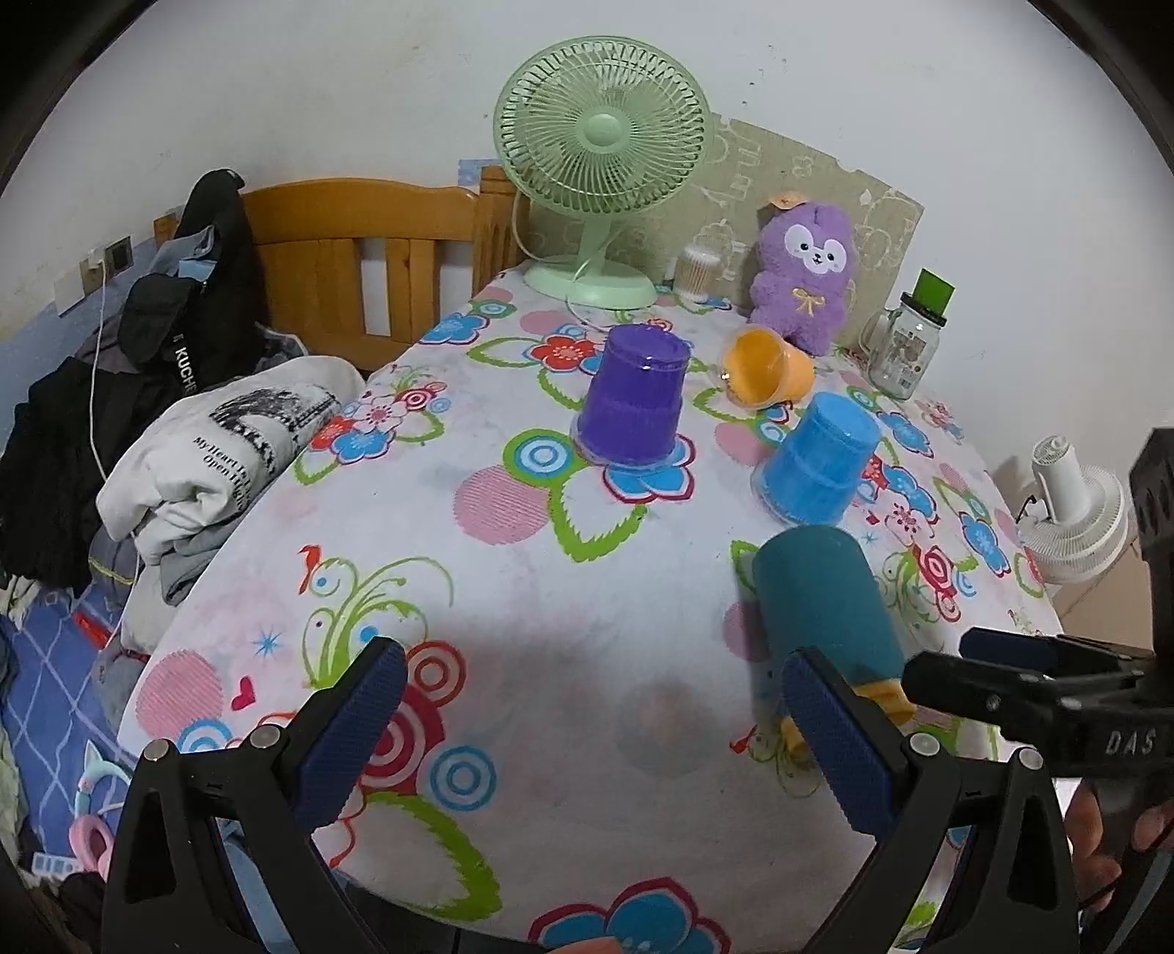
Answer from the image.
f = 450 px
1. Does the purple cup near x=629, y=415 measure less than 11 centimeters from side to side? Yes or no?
yes
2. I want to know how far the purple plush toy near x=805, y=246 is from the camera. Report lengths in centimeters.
It's roughly 46.1 centimeters from the lens.
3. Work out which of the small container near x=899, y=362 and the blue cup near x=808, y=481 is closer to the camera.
The blue cup is in front.
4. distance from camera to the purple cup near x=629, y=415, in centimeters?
Its depth is about 26.9 centimeters.
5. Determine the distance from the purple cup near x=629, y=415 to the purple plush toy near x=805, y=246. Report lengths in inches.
Just about 16.7 inches.
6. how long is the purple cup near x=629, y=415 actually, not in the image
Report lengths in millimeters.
That's around 92 millimeters.
